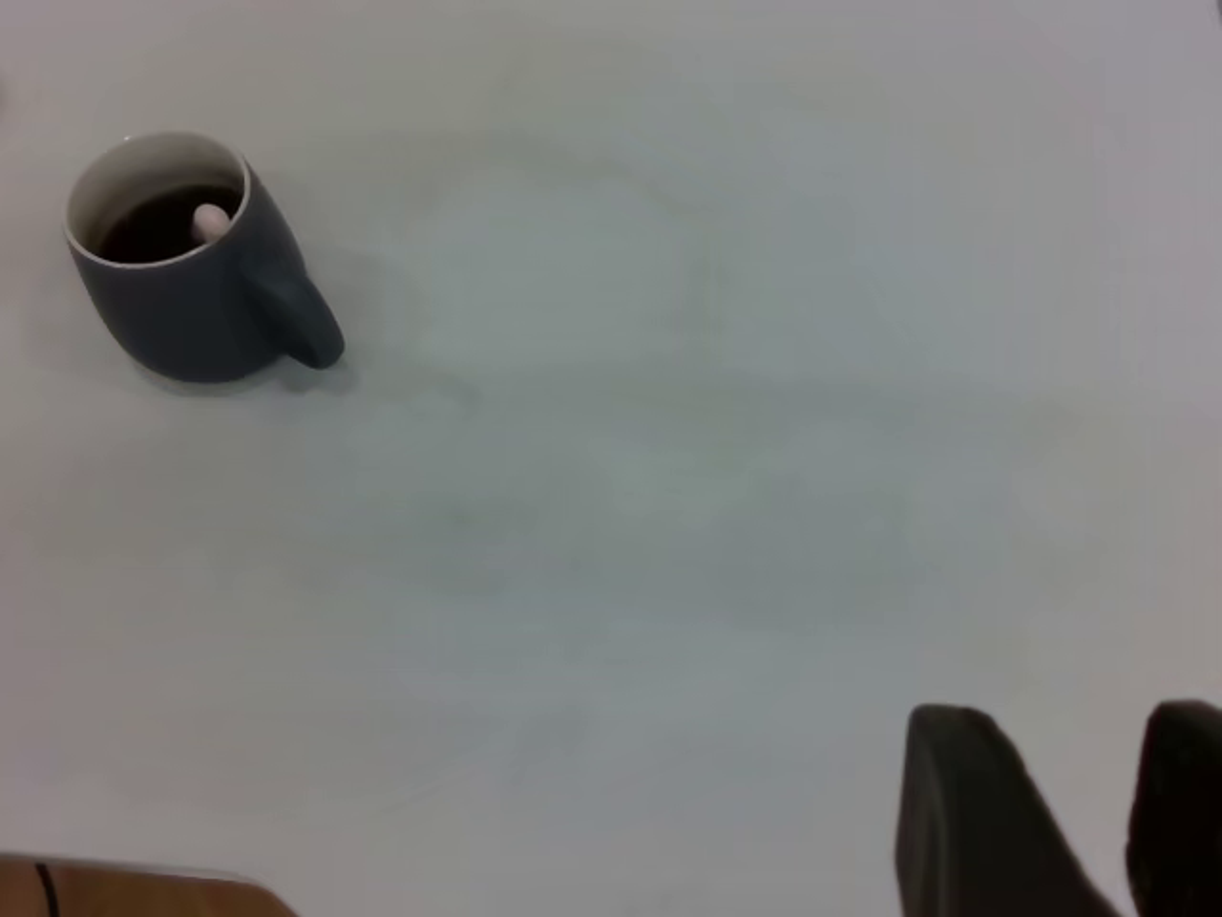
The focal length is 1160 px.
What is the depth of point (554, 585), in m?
0.513
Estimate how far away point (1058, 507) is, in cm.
53.4
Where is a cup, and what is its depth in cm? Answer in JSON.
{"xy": [210, 314], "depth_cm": 52.4}
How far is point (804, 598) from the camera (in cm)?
51.1
